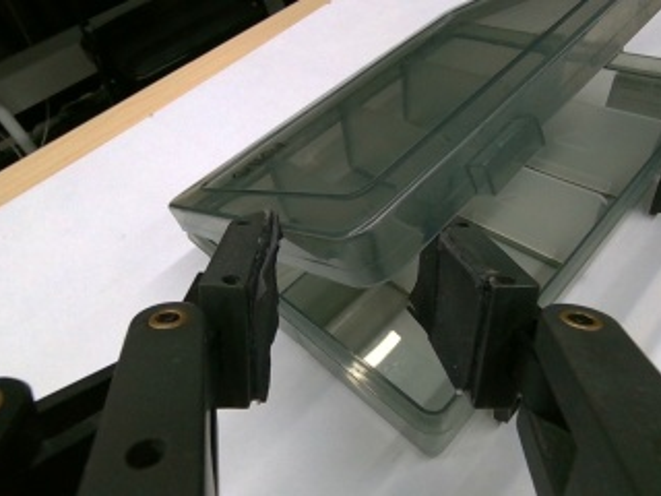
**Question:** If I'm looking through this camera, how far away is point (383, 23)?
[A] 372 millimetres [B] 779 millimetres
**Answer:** A

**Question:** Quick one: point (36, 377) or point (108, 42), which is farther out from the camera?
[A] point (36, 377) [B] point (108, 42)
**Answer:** B

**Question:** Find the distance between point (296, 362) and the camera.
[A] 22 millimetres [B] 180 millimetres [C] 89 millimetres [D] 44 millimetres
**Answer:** B

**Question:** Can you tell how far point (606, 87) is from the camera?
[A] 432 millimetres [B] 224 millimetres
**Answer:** B

